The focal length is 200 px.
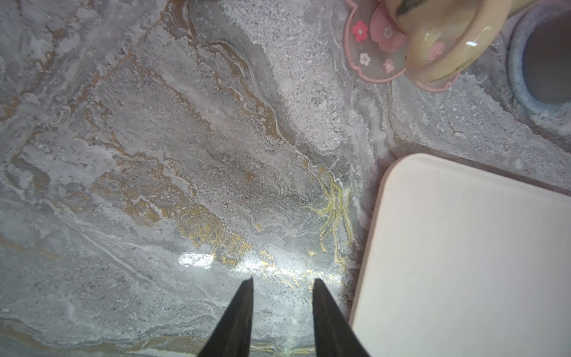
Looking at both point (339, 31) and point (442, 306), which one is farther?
point (442, 306)

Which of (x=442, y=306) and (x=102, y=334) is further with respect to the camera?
(x=442, y=306)

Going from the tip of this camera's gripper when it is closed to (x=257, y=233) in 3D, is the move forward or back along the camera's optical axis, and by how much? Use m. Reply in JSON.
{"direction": "forward", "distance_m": 0.074}

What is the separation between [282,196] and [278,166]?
23mm

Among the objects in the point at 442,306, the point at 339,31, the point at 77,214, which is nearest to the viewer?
the point at 77,214

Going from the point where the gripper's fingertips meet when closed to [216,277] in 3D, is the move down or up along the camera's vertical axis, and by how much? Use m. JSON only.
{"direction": "down", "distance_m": 0.027}

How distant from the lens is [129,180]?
148 millimetres

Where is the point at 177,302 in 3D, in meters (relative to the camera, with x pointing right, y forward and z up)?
(-0.084, 0.160, -0.095)

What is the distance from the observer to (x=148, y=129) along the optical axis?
0.148 metres

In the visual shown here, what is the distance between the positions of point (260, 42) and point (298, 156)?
0.089 meters

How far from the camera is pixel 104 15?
0.454 ft

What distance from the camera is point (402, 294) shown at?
0.194 m

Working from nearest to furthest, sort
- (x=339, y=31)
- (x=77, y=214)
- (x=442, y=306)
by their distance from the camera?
1. (x=77, y=214)
2. (x=339, y=31)
3. (x=442, y=306)

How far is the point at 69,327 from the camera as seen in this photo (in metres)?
0.147

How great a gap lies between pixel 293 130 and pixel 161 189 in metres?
0.112

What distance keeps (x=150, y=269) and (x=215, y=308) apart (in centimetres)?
5.9

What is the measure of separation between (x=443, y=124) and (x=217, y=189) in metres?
0.217

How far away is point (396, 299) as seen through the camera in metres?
0.193

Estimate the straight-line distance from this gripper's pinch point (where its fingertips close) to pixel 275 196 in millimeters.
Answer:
82

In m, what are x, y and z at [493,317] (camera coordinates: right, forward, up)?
(0.227, 0.217, -0.144)

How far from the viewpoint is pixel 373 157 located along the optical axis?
7.18 inches

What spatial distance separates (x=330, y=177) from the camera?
17.6cm

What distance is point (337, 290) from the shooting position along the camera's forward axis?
0.606 feet

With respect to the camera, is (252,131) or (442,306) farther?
(442,306)

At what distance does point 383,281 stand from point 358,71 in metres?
0.180

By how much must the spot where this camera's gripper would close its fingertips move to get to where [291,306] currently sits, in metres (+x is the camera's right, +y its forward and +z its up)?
(0.008, 0.083, -0.057)

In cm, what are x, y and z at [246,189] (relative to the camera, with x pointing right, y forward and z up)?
(-3.0, 16.4, -1.1)
